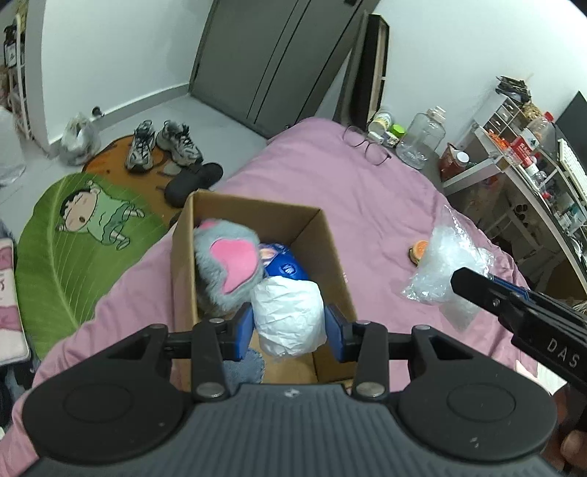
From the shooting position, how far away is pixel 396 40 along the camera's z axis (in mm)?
844

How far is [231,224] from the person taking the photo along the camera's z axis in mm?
278

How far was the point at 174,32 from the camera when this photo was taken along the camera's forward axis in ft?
3.109

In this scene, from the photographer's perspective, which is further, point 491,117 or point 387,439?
point 491,117

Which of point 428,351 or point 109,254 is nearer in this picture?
point 428,351

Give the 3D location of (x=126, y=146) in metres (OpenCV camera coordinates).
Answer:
(-0.715, -0.424, 0.978)

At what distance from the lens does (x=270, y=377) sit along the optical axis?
0.273 metres

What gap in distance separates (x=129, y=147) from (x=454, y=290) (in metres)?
1.241

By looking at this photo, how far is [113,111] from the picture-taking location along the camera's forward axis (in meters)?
0.966

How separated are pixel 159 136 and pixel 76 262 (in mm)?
647

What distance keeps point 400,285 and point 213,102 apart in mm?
1468

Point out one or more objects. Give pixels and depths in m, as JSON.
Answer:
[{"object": "white crumpled wad", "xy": [288, 312], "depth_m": 0.136}, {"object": "green leaf mat", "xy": [73, 235], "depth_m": 0.683}, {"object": "open cardboard box", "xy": [327, 235], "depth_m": 0.311}, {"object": "desk", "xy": [516, 174], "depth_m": 0.586}, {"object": "blue packet", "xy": [283, 266], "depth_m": 0.323}]

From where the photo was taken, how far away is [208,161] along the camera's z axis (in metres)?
1.151

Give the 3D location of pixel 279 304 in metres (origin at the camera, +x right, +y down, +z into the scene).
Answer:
(-0.006, 0.031, 0.138)

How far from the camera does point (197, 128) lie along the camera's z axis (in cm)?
125.7

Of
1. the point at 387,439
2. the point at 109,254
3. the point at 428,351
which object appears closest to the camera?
the point at 387,439

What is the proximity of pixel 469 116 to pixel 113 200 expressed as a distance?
4.796ft

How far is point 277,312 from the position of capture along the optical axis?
0.136m
